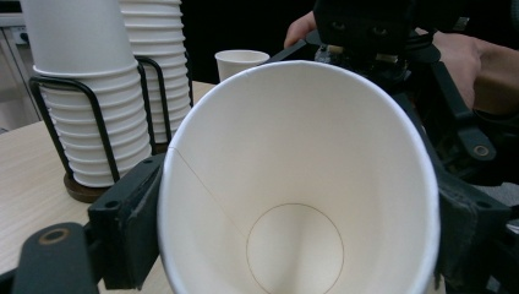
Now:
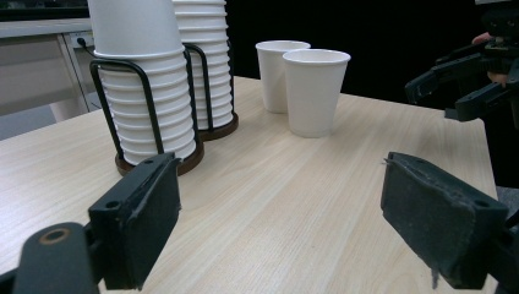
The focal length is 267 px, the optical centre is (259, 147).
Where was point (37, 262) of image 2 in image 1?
on the gripper
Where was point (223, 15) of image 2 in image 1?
[180, 27]
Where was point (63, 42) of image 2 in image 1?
[2, 37]
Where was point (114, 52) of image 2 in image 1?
[57, 69]
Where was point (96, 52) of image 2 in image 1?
[35, 68]
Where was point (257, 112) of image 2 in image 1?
hidden
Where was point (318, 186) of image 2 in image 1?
hidden
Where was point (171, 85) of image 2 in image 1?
[124, 102]
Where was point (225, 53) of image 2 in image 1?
[183, 65]
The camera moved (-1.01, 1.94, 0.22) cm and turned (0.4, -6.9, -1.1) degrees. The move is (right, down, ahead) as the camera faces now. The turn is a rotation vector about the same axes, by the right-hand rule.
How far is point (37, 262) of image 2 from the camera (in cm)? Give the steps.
Same point in image 1: it moves with the camera, so can't triangulate
Depth ≈ 5.2 cm
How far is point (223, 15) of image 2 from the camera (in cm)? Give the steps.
Same point in image 1: (180, 27)
Lens distortion: small
Corrected for the turn = (180, 27) rotated by (-0.4, 6.9, 1.1) degrees = (216, 31)
Shift in y = 31 - 15 = 16 px
Pixels from centre = 31 - 147 = -116 px
Depth = (focal length × move down - pixels from centre × move ahead) / shift = (267 × 1.94 - (-116) × 0.22) / 16 = (517.98 - (-25.52)) / 16 = 543.5 / 16 = 34.0 cm
